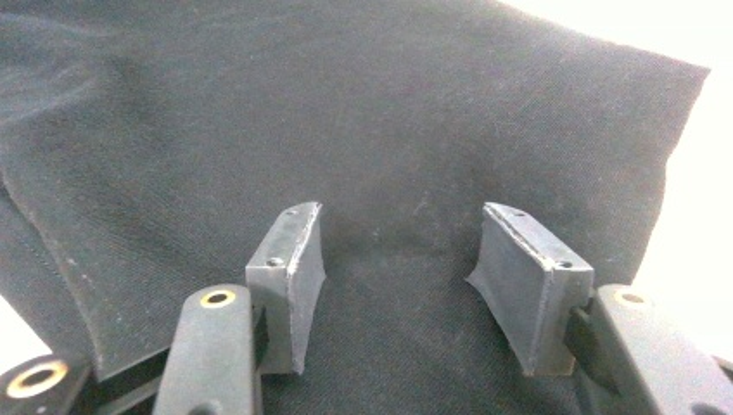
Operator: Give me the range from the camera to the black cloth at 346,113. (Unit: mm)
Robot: 183 millimeters.
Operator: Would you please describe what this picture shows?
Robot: A robot gripper's two open grey fingers are positioned over a dark piece of cloth lying on a white surface.
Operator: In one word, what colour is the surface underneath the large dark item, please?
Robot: White
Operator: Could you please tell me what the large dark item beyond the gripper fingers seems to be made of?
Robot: It seems to be made of woven fabric.
